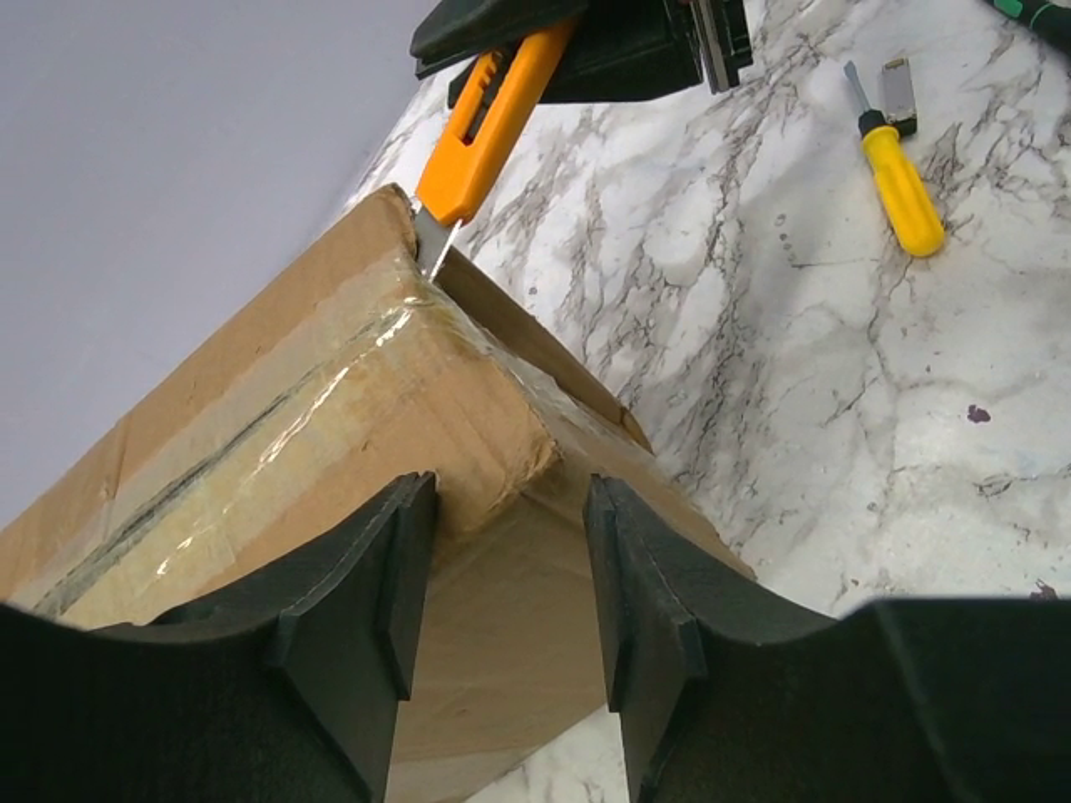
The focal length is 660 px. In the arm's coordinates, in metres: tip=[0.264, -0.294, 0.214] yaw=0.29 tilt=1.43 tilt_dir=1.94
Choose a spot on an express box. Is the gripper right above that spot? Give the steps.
Express box: at (285, 419)
Going straight down, the gripper lands at: (511, 492)
Offset right in the image ≈ -0.063 m
Offset up in the image ≈ 0.028 m
Image right, in the arm's axes = (cos(yaw), sin(yaw)) = (cos(0.29), sin(0.29)) = (0.958, 0.286)
Image up, in the arm's axes = (-sin(yaw), cos(yaw)) = (-0.286, 0.958)
Move = offset right × image right + offset up × image up = -0.063 × (0.958, 0.286) + 0.028 × (-0.286, 0.958) = (-0.068, 0.009) m
New position = tip + move = (0.264, -0.294) + (-0.068, 0.009) = (0.196, -0.285) m
Length of the move = √((-0.068)² + 0.009²) = 0.069 m
Lined up (within 0.02 m)? 0.069 ≥ 0.02, so no
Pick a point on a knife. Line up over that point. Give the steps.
Knife: at (496, 114)
Going straight down, the gripper lands at: (511, 492)
Offset right in the image ≈ -0.001 m
Offset up in the image ≈ 0.120 m
Image right, in the arm's axes = (cos(yaw), sin(yaw)) = (cos(0.29), sin(0.29)) = (0.958, 0.286)
Image up, in the arm's axes = (-sin(yaw), cos(yaw)) = (-0.286, 0.958)
Move = offset right × image right + offset up × image up = -0.001 × (0.958, 0.286) + 0.120 × (-0.286, 0.958) = (-0.035, 0.115) m
New position = tip + move = (0.264, -0.294) + (-0.035, 0.115) = (0.229, -0.179) m
Length of the move = √((-0.035)² + 0.115²) = 0.120 m
Lined up before moving (within 0.02 m)? 0.120 ≥ 0.02, so no
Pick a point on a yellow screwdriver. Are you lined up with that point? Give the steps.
Yellow screwdriver: at (897, 174)
Going straight down, the gripper lands at: (511, 492)
Offset right in the image ≈ 0.123 m
Offset up in the image ≈ 0.215 m
Image right, in the arm's axes = (cos(yaw), sin(yaw)) = (cos(0.29), sin(0.29)) = (0.958, 0.286)
Image up, in the arm's axes = (-sin(yaw), cos(yaw)) = (-0.286, 0.958)
Move = offset right × image right + offset up × image up = 0.123 × (0.958, 0.286) + 0.215 × (-0.286, 0.958) = (0.056, 0.241) m
New position = tip + move = (0.264, -0.294) + (0.056, 0.241) = (0.320, -0.053) m
Length of the move = √(0.056² + 0.241²) = 0.247 m
Lined up (within 0.02 m)? 0.247 ≥ 0.02, so no
